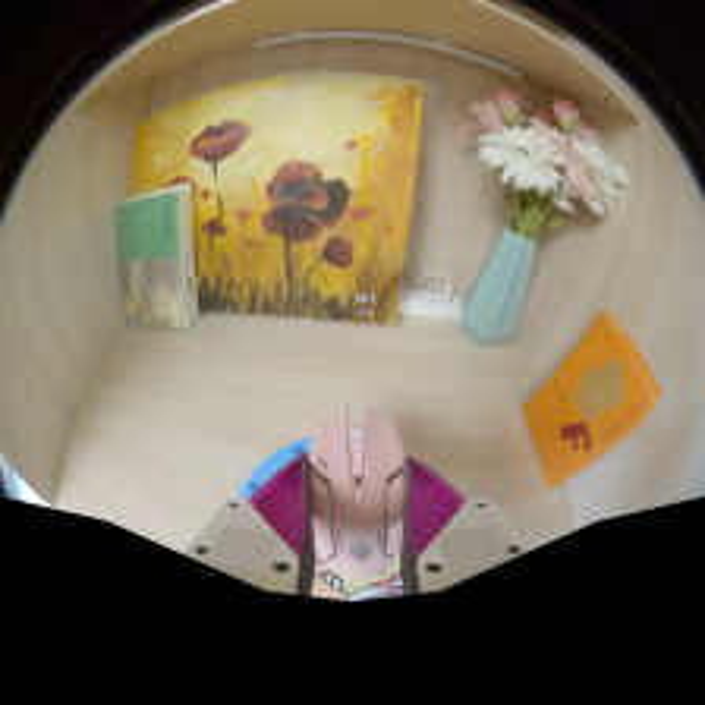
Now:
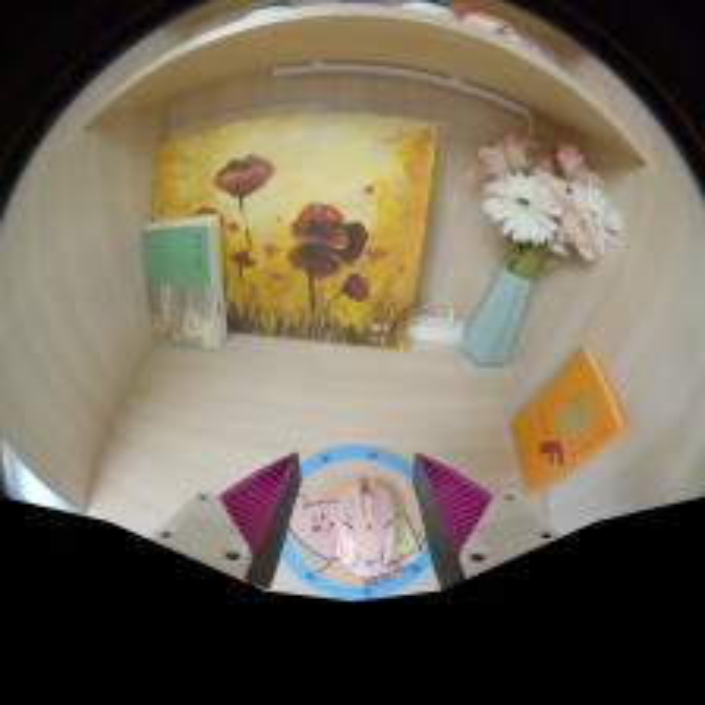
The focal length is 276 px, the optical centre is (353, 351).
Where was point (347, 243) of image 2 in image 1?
[327, 203]
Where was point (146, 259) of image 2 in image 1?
[118, 236]
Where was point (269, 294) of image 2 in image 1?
[241, 264]
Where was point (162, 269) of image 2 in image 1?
[132, 244]
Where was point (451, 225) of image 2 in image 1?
[444, 188]
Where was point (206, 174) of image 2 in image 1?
[181, 144]
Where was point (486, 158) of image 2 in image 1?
[477, 113]
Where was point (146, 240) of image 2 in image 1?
[119, 215]
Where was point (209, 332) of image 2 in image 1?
[177, 309]
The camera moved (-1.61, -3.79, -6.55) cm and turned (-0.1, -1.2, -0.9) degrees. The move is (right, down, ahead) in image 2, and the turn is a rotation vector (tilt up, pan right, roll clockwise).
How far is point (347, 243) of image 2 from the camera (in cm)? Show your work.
Match in image 1: (327, 203)
Lens distortion: too large to triangulate
Estimated depth ~ 40.0 cm
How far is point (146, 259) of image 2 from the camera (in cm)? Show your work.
Match in image 1: (118, 236)
Lens distortion: too large to triangulate
Estimated depth ~ 37.9 cm
